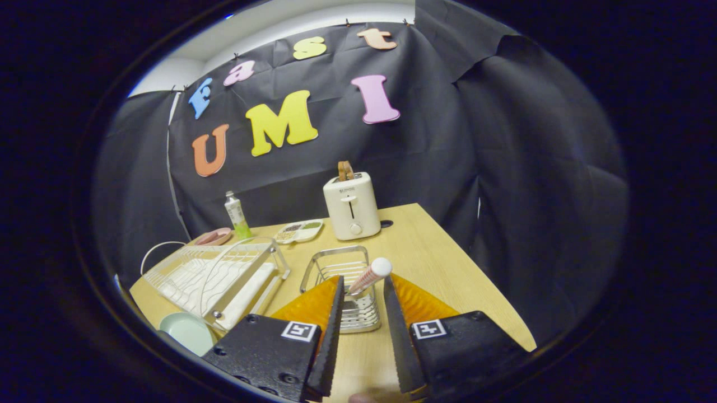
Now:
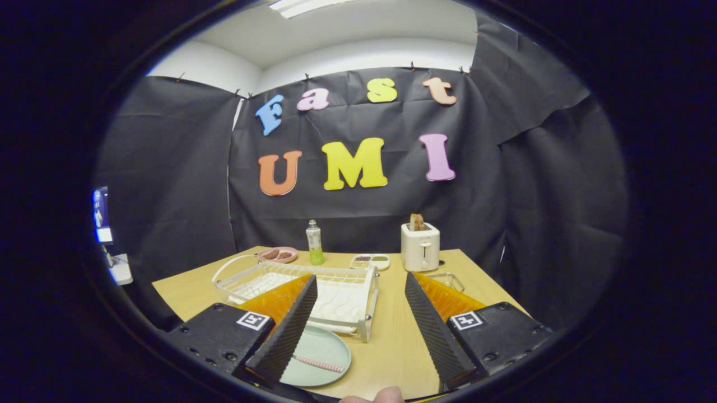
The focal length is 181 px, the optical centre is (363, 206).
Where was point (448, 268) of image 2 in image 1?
[395, 232]
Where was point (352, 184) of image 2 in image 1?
[279, 144]
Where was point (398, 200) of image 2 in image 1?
[333, 151]
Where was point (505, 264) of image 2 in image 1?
[484, 220]
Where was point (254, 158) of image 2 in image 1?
[188, 143]
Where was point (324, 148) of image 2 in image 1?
[247, 114]
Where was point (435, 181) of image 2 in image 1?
[375, 124]
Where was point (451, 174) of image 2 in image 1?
[395, 114]
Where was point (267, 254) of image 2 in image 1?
[205, 240]
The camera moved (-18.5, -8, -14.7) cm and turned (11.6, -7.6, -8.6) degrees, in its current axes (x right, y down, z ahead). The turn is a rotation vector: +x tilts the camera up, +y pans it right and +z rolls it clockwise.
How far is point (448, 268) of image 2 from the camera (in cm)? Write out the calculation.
Same point in image 1: (395, 232)
Lens distortion: too large to triangulate
Estimated depth ≈ 57.3 cm
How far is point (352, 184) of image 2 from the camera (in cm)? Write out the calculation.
Same point in image 1: (279, 144)
Lens distortion: too large to triangulate
Estimated depth ≈ 94.7 cm
